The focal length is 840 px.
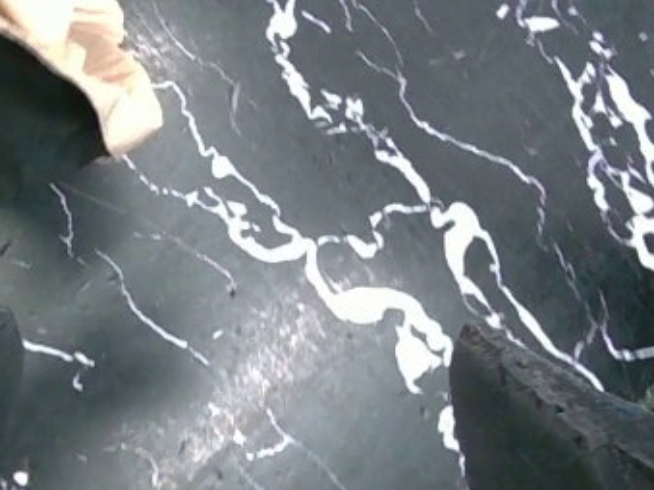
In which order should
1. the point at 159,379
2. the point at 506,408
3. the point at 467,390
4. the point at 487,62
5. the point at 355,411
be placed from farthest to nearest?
the point at 487,62, the point at 355,411, the point at 159,379, the point at 467,390, the point at 506,408

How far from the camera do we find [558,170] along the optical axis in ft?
1.074

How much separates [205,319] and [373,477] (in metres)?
0.083

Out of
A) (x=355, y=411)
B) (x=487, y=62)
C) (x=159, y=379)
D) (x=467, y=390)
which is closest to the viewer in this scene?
(x=467, y=390)

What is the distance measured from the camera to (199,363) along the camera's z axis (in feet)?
0.927

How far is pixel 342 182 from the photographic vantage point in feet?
0.987

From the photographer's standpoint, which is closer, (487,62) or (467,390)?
(467,390)

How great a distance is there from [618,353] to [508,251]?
6.0 centimetres

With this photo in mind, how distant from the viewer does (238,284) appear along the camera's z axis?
0.943 feet

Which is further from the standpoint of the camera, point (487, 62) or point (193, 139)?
point (487, 62)

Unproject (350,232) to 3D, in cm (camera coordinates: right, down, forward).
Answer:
(0.8, -0.4, 30.1)

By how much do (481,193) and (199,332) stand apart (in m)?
0.117

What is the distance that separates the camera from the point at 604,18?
1.105 feet

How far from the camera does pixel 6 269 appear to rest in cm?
26.4

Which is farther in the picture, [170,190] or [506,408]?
[170,190]

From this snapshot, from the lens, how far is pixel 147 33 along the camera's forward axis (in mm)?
281

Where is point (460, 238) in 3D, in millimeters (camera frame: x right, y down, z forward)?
(48, -2, 314)

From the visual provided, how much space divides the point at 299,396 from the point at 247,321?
0.032 metres

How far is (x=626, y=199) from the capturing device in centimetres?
33.6

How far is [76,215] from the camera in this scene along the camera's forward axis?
0.272 m

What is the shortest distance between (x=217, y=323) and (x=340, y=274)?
4.7 centimetres

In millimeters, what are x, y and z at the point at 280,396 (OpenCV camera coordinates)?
(-17, 53, 290)

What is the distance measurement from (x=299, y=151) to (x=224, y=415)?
0.096 m
